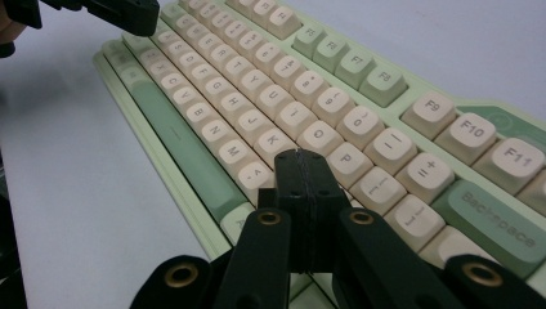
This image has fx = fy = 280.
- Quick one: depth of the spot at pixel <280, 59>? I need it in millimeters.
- 173 millimeters
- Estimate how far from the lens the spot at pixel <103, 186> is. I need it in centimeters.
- 18.5 centimeters
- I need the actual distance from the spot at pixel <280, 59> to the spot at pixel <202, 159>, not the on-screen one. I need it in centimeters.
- 7.7 centimeters
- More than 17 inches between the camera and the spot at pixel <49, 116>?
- no
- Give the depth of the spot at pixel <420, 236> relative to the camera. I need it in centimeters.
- 10.8 centimeters
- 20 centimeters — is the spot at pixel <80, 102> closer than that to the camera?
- no
